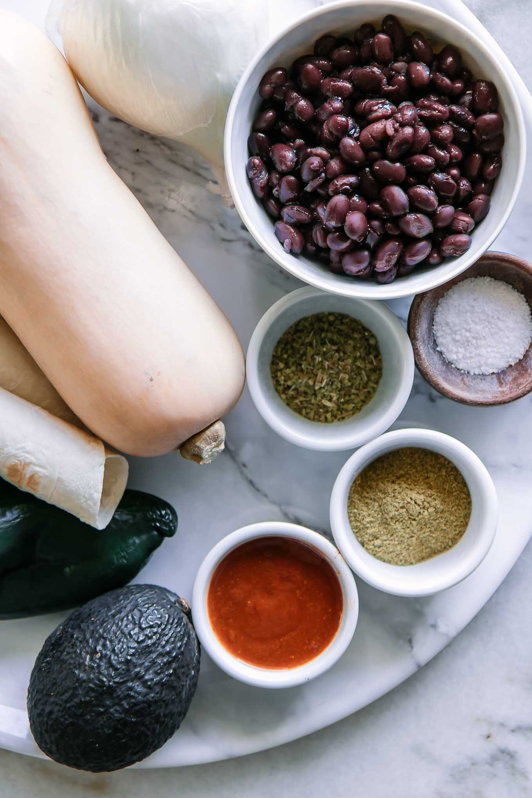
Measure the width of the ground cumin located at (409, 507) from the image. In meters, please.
0.060m
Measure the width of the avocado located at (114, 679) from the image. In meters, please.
0.072m
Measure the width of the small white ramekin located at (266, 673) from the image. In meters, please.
0.079m
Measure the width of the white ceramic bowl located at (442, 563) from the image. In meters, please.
0.080m
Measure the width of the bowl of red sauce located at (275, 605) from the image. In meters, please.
0.081m
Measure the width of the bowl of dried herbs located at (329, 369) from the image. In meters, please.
0.082m
